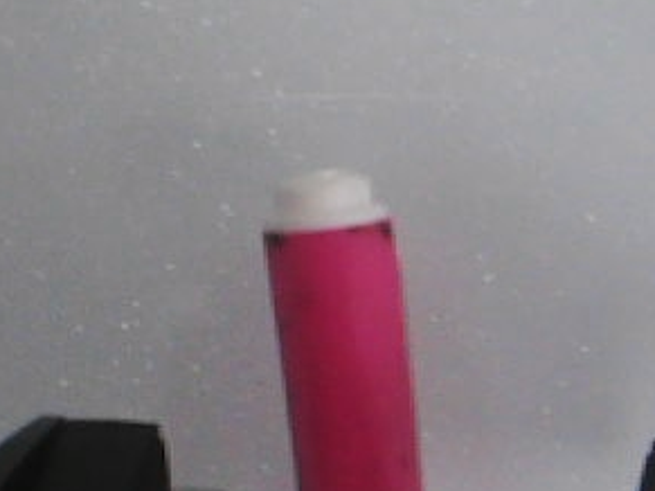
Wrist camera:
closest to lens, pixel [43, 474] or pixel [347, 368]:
pixel [43, 474]
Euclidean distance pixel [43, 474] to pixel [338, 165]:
6 cm
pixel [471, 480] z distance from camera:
14 cm
